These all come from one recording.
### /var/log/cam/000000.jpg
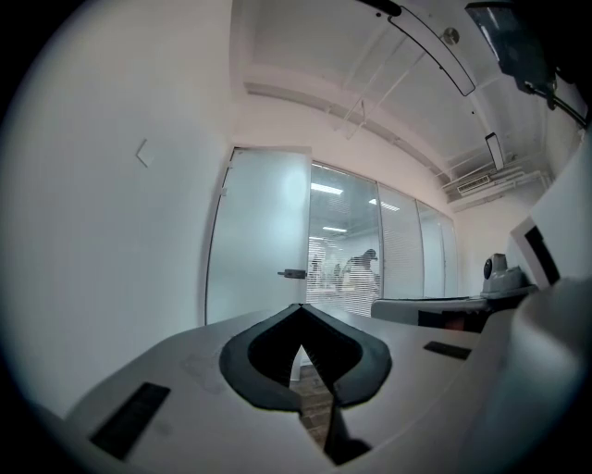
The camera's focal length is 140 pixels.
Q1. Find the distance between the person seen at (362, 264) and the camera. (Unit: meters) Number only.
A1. 1.57

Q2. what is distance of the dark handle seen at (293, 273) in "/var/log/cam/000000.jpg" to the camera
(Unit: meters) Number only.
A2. 1.14

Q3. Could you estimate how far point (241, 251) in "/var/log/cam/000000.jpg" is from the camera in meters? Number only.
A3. 1.23

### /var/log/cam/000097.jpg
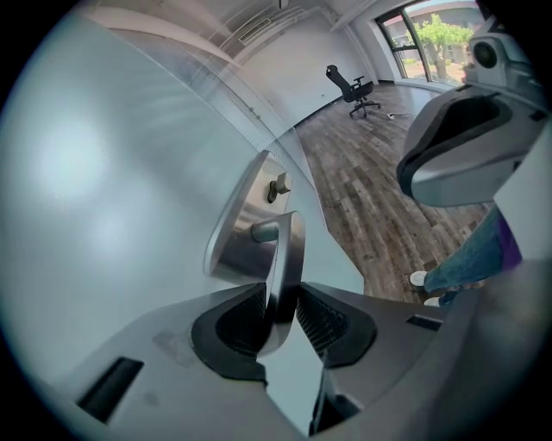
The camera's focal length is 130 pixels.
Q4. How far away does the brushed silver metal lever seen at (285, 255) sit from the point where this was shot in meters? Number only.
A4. 0.09

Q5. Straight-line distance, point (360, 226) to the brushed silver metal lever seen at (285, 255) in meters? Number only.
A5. 1.15

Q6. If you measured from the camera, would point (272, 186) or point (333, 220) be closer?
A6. point (272, 186)

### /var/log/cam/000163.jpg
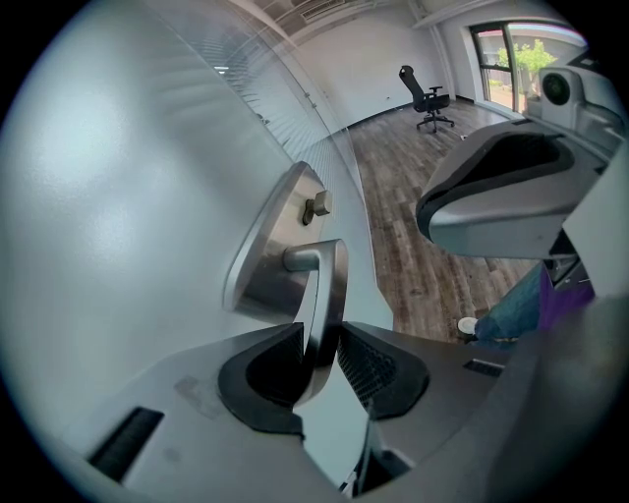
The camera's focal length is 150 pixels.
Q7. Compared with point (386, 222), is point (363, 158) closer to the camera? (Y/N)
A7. N

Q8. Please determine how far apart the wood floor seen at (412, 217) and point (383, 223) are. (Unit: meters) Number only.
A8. 0.26

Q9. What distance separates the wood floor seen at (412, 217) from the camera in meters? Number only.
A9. 1.15

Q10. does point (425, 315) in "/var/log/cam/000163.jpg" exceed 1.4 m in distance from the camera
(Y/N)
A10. N

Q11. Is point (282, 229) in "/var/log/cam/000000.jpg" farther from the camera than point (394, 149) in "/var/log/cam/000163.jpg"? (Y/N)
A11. N

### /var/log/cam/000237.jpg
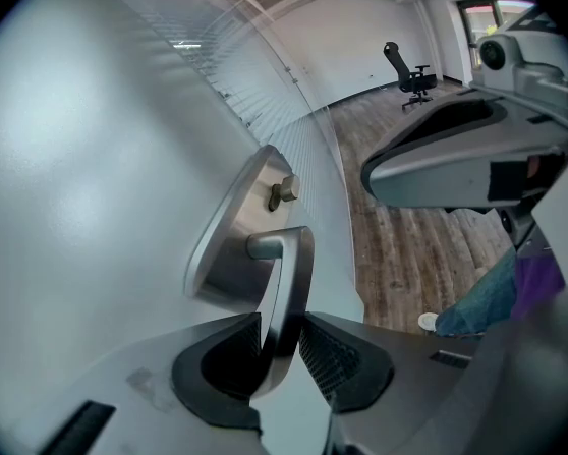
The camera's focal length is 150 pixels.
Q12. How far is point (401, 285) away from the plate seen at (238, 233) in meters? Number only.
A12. 1.06

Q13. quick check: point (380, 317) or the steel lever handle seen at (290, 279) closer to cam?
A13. steel lever handle seen at (290, 279)

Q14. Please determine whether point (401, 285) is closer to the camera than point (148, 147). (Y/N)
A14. N

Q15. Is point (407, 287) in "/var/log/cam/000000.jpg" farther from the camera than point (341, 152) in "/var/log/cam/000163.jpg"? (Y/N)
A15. Y

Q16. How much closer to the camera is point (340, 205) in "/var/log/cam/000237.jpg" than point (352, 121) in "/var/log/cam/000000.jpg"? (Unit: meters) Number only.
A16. 0.93

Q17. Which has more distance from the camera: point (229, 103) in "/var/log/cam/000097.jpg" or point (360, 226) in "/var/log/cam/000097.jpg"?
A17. point (360, 226) in "/var/log/cam/000097.jpg"

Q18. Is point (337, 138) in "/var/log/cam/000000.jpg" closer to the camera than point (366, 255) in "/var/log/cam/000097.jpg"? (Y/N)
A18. N

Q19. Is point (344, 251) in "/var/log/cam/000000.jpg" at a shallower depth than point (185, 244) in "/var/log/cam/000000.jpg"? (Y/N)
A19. N

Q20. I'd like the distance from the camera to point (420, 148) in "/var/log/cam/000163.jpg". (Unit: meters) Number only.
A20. 1.53

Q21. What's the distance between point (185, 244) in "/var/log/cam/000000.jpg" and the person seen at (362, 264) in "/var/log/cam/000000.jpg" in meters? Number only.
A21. 1.75

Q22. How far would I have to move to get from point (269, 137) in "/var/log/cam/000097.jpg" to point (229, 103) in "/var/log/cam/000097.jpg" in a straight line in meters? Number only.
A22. 0.43

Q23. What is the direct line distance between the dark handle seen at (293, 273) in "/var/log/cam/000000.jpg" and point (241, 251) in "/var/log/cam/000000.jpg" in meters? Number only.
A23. 0.52

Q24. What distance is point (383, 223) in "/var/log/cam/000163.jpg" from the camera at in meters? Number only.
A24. 1.28

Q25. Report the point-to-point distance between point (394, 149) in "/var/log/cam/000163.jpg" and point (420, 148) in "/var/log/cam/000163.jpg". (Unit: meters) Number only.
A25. 0.40

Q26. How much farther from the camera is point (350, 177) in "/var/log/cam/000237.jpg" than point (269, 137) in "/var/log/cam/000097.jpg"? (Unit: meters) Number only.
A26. 0.55

